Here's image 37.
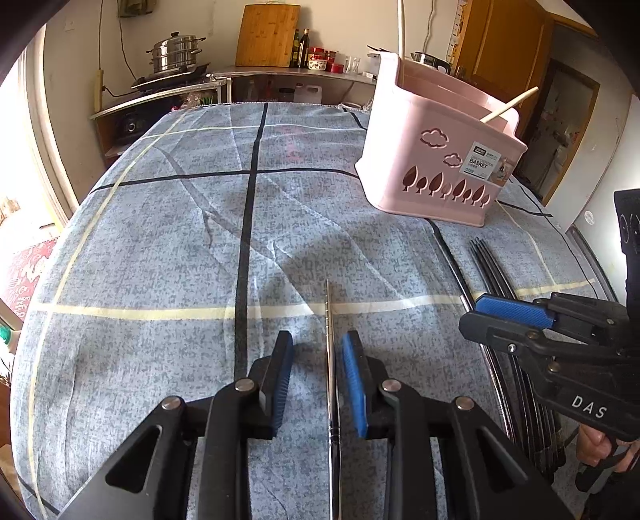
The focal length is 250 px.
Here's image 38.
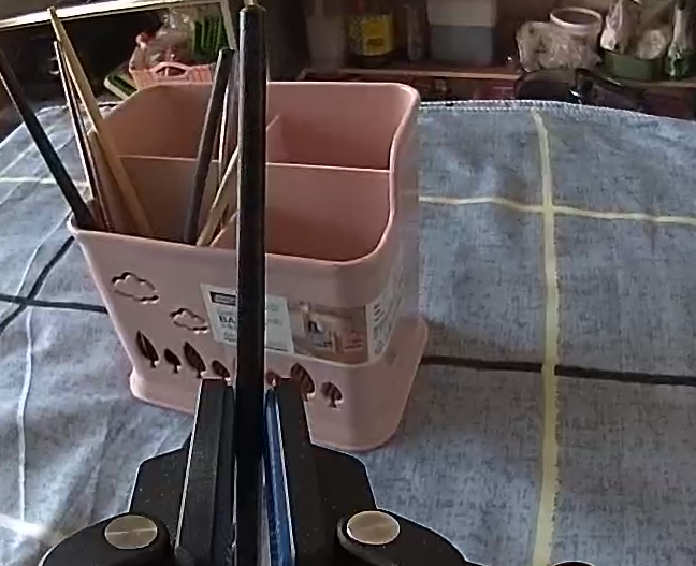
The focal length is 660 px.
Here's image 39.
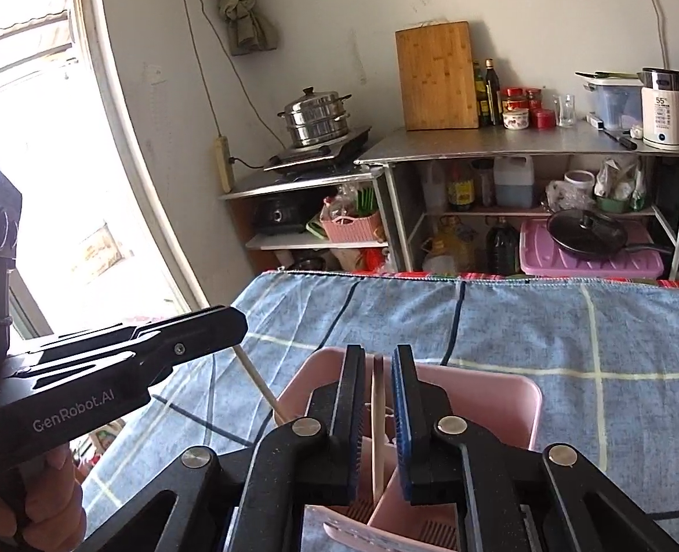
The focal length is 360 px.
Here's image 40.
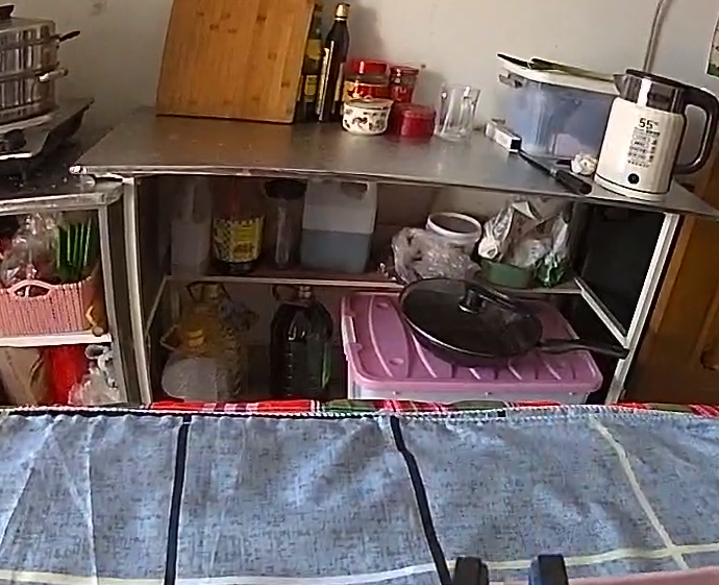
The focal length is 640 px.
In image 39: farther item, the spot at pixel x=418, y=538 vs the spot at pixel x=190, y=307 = the spot at pixel x=190, y=307
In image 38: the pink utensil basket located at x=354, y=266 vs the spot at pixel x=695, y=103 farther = the spot at pixel x=695, y=103
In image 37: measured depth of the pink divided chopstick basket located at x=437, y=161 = 0.173 m
